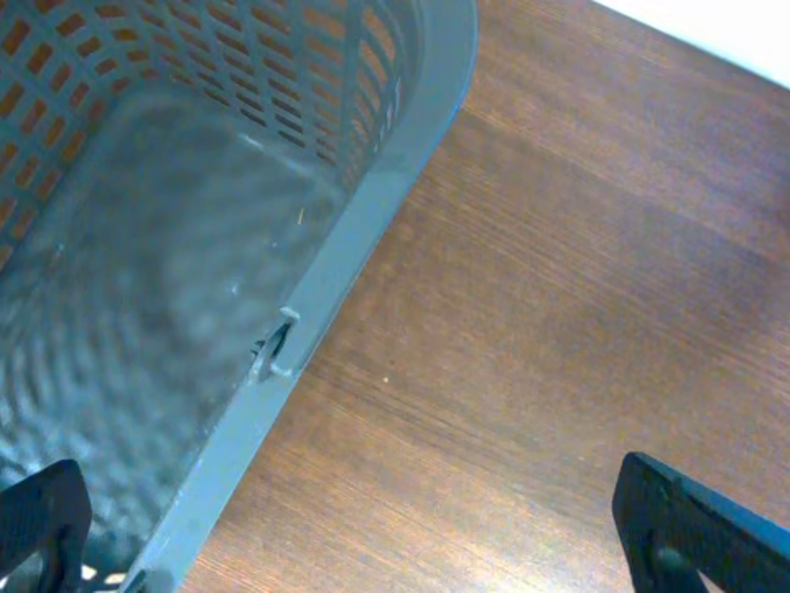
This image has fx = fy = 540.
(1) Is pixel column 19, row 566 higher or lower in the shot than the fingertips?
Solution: Lower.
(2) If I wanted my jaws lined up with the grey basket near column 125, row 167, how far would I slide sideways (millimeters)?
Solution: 196 millimeters to the left.
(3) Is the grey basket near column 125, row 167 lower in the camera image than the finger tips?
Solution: No.
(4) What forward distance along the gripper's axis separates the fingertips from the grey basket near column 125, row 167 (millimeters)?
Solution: Approx. 384 millimeters.
